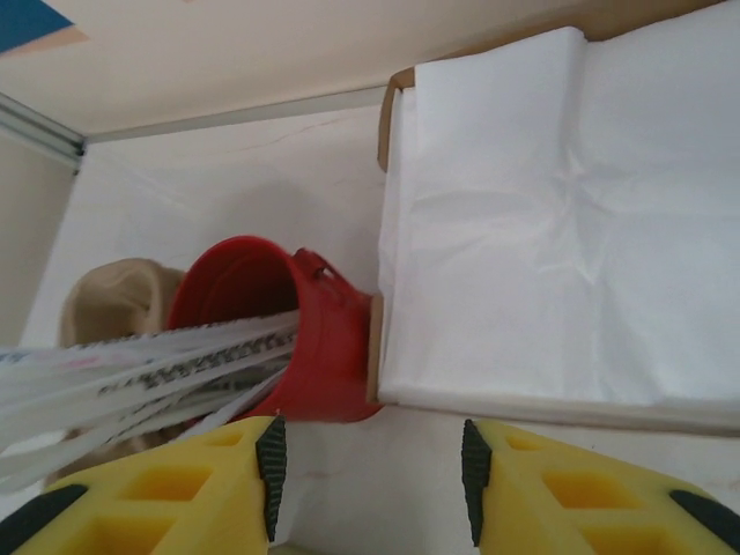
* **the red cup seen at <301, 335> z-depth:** 20.1 centimeters
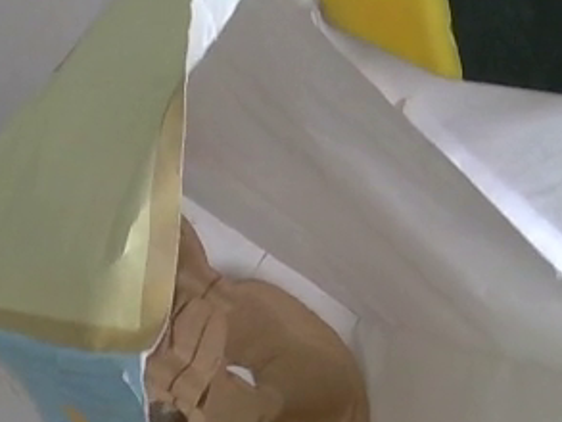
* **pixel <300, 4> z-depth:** 18.1 centimeters
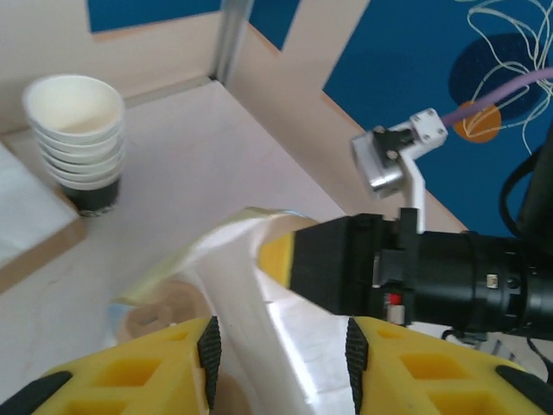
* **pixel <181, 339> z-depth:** 7.7 centimeters
